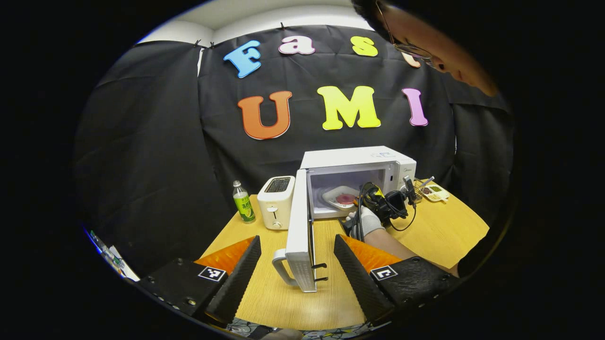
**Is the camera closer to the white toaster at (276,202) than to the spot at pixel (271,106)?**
yes

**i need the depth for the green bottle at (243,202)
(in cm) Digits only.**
52.6

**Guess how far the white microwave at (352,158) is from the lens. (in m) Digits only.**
0.514

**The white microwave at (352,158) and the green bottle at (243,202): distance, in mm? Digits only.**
438

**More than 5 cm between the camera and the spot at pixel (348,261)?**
yes

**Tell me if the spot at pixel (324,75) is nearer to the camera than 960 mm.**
yes

